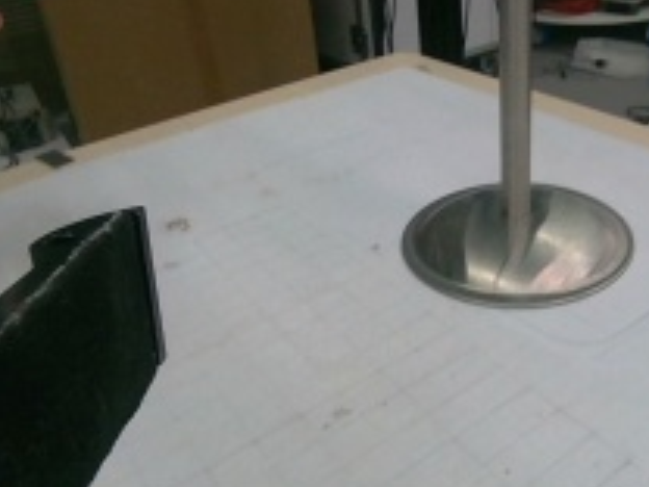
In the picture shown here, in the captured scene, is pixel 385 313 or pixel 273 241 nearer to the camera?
pixel 385 313

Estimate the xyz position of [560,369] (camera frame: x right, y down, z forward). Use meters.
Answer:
(0.116, 0.063, 0.328)

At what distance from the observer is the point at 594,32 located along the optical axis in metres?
2.80

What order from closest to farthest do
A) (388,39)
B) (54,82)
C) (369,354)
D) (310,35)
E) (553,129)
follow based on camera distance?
1. (369,354)
2. (553,129)
3. (388,39)
4. (310,35)
5. (54,82)

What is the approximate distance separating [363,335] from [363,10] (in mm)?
1955

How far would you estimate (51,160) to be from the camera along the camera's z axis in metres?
0.70

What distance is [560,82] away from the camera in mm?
2479

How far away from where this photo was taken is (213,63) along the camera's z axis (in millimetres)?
2031

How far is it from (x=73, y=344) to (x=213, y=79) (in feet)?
6.77

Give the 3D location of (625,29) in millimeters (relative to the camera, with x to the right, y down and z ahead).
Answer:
(1303, -927, 2764)

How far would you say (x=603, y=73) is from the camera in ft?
8.21

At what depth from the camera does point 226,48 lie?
202.5cm

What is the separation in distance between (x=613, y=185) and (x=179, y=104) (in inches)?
68.22

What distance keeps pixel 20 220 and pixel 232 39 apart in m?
1.58

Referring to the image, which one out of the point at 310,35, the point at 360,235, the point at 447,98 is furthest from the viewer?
the point at 310,35

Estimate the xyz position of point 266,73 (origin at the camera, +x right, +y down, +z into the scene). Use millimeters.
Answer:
(-174, -527, 2107)

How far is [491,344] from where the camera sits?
13.85 inches

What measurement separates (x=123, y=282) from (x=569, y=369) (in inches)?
11.34

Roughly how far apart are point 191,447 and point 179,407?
2.9cm

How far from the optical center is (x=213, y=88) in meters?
2.07

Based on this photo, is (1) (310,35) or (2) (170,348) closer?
(2) (170,348)

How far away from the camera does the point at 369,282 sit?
0.42 meters

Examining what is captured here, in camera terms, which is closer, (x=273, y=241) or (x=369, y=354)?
(x=369, y=354)
